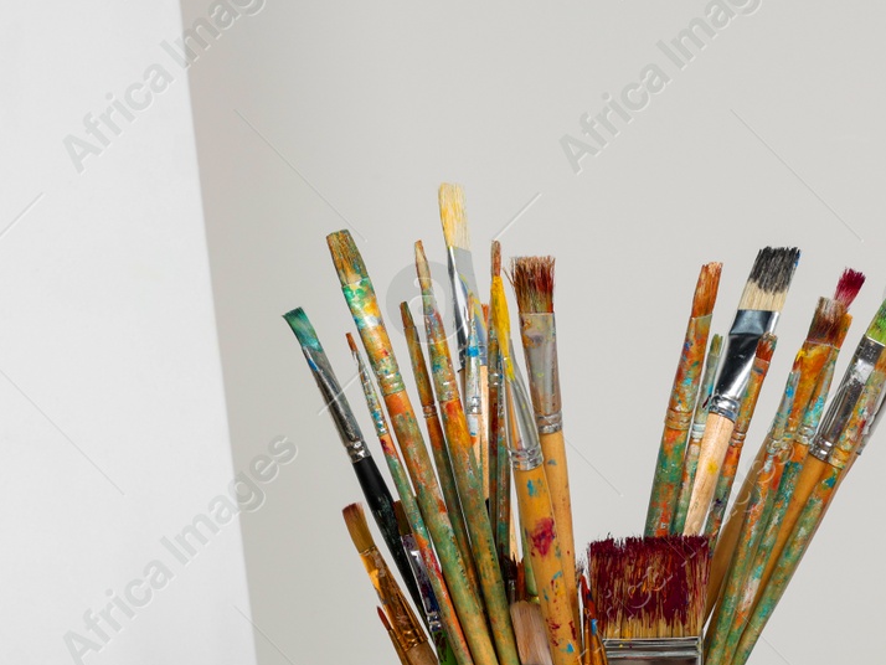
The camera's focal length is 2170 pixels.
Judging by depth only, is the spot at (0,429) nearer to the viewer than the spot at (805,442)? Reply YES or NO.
NO
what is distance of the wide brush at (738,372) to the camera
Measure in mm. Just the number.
914
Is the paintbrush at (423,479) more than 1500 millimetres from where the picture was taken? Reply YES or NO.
NO
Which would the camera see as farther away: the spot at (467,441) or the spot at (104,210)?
spot at (104,210)
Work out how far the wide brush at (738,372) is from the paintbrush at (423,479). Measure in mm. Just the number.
140
